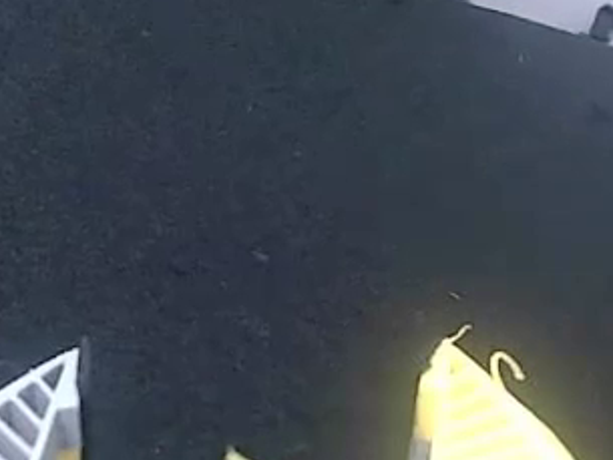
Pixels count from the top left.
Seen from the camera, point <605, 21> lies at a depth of 80.7 in.
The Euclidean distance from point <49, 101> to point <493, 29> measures 9.6 in.
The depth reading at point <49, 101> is 13.3 in.
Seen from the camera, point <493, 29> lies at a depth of 18.9 in.
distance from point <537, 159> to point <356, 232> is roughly 4.3 in
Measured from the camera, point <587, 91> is 18.1 in away.
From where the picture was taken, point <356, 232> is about 13.2 in away.
